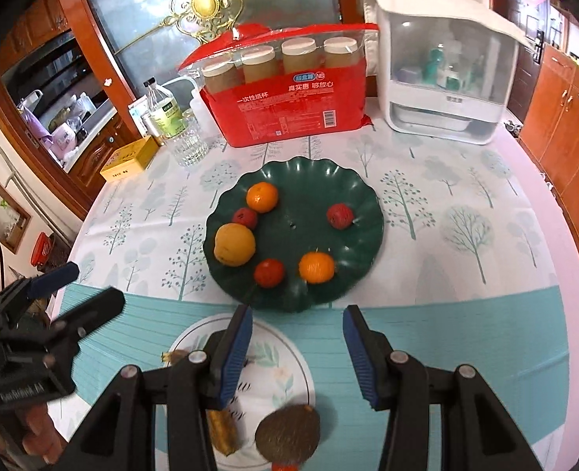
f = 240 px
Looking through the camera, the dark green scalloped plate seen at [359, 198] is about 12 inches away.
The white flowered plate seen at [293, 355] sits 10 inches from the camera.
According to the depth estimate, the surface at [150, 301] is 12 inches from the camera.
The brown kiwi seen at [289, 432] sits 6 inches from the camera.
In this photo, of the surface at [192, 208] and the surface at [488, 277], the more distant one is the surface at [192, 208].
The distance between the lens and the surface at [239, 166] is 17 inches.
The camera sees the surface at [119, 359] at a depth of 11 inches.
